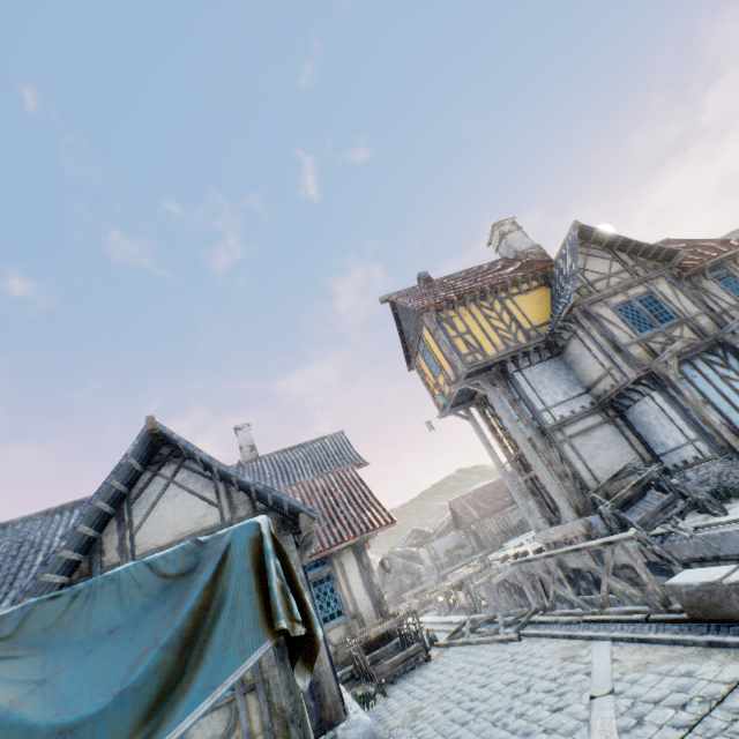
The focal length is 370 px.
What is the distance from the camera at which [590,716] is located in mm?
3859

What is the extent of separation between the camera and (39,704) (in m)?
2.93

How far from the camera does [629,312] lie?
12.9m

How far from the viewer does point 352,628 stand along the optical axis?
10.8 m

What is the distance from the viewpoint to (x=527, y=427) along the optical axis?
13.6 m

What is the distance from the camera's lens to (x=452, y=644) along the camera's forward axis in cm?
898

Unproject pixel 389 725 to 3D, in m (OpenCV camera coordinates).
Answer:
(0.34, 5.92, 6.14)

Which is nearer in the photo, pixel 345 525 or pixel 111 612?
pixel 111 612

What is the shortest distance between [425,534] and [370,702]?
56.7 meters

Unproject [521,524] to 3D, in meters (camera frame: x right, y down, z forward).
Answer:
(15.29, 15.64, 37.22)

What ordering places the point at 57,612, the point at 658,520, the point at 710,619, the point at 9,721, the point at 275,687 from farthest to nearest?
the point at 658,520 > the point at 275,687 > the point at 710,619 > the point at 57,612 > the point at 9,721

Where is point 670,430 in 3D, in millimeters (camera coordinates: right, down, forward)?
(9692, 1953, 11906)

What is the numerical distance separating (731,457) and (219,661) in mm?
13673

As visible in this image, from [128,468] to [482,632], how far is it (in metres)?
8.70

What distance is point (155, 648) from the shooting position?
10.5 feet

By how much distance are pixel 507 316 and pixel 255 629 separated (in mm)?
14137

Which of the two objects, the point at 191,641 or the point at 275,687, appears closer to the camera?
the point at 191,641

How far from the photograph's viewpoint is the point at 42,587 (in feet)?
19.5

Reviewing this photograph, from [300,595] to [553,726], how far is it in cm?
310

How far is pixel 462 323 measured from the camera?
14.8 metres

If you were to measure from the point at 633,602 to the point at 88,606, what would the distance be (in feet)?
44.0

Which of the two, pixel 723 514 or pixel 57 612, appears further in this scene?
pixel 723 514

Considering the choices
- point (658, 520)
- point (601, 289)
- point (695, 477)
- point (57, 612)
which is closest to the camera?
point (57, 612)
